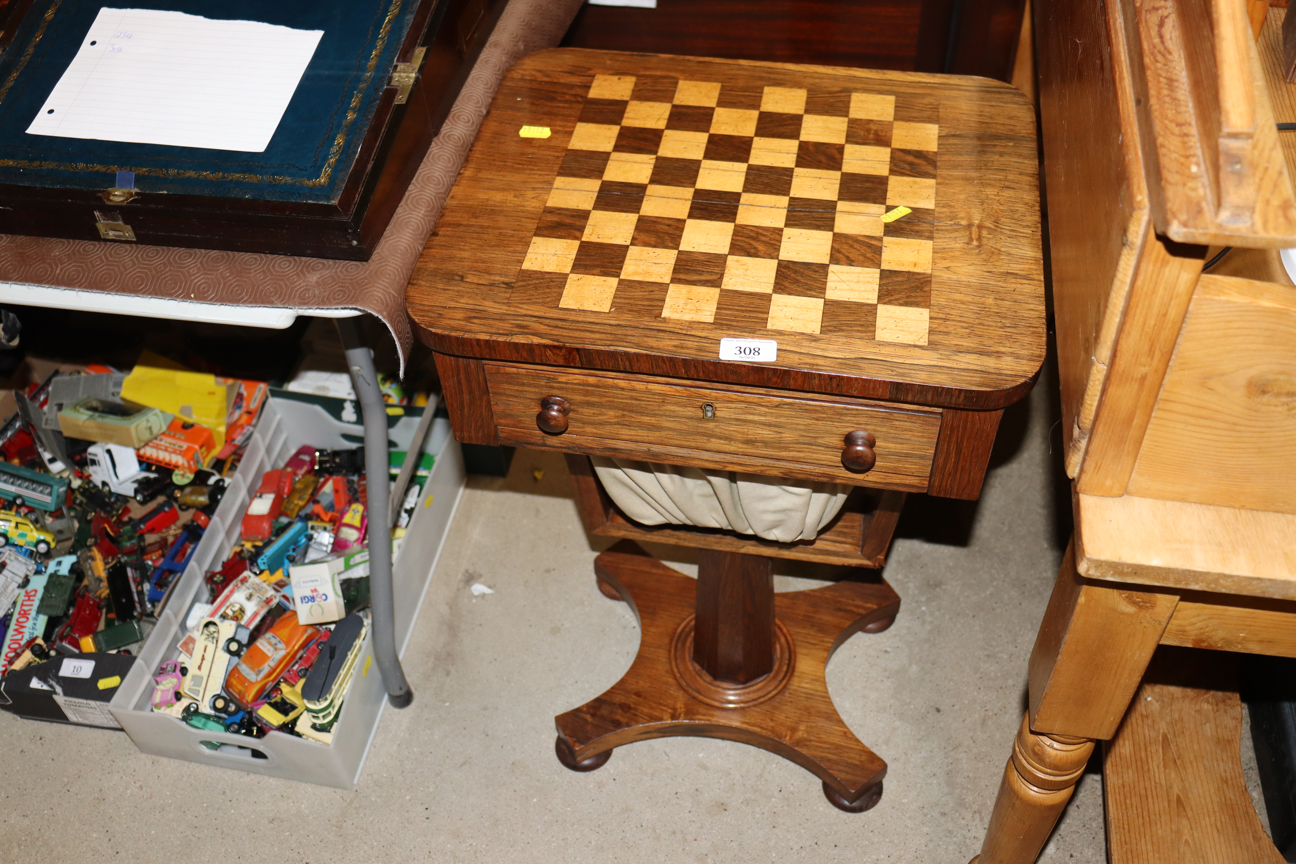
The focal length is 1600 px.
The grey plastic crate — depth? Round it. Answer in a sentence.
The grey plastic crate sits 167 cm from the camera.
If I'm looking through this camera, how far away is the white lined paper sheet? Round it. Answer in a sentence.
The distance between the lens and the white lined paper sheet is 137 cm.
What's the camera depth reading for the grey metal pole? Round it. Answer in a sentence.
Seen from the camera, the grey metal pole lies at a depth of 154 cm.
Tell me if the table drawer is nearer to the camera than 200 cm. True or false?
True
